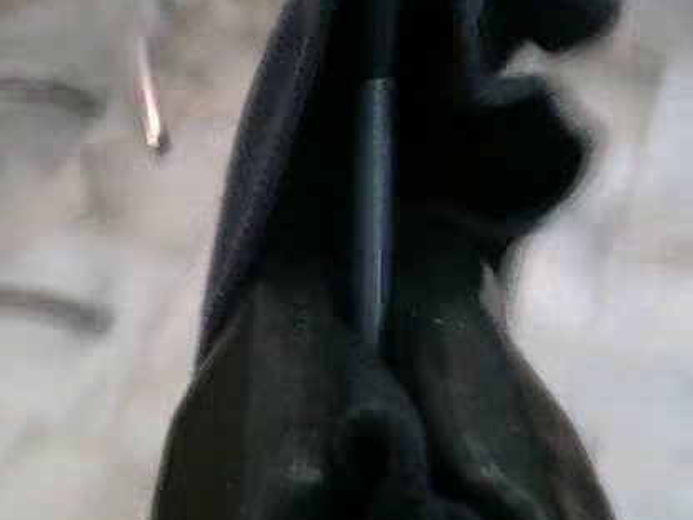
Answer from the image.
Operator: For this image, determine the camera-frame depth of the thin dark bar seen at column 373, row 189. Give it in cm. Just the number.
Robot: 7.8
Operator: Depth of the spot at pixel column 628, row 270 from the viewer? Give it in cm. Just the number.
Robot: 94.6
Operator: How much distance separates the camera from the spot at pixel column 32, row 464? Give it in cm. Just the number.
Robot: 81.0
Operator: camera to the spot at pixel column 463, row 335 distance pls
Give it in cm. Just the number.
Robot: 6.6
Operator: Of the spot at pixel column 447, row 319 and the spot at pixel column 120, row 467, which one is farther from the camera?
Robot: spot at pixel column 120, row 467
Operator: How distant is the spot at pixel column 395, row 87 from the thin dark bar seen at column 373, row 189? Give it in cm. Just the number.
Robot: 1.7
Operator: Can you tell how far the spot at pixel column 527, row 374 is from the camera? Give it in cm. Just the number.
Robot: 6.8
